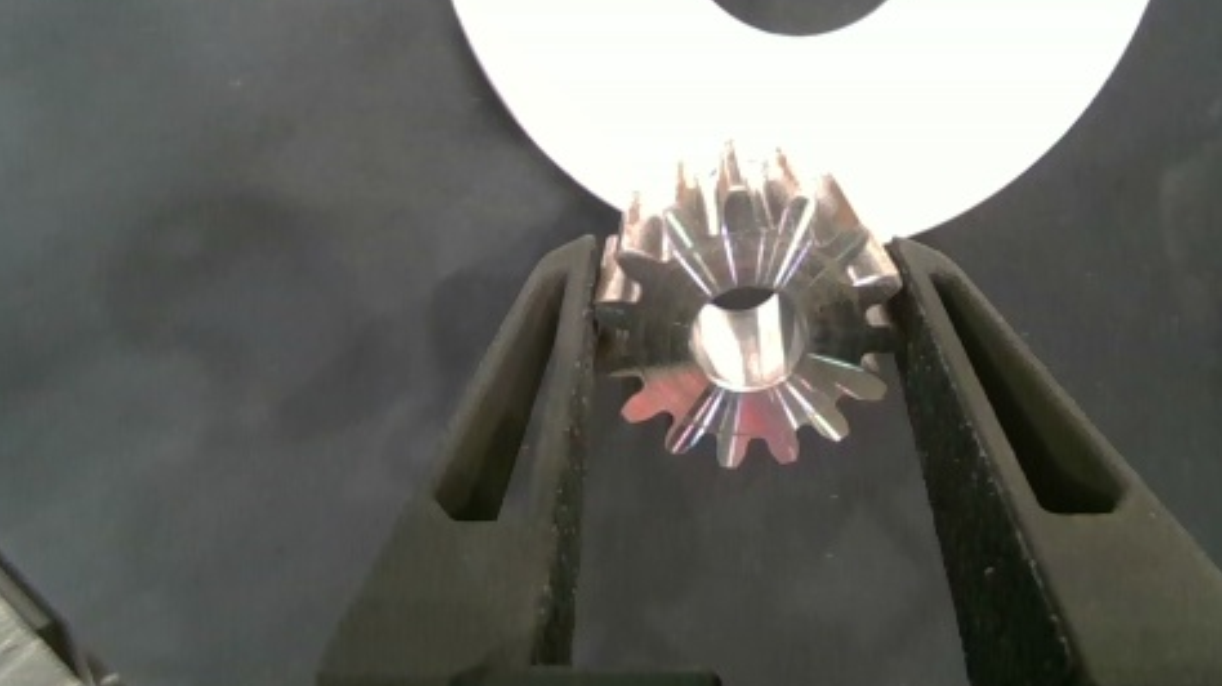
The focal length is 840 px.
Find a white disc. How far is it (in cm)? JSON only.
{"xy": [924, 99], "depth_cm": 16.2}
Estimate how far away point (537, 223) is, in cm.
17.9
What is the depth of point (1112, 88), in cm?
16.9
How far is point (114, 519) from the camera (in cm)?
20.3
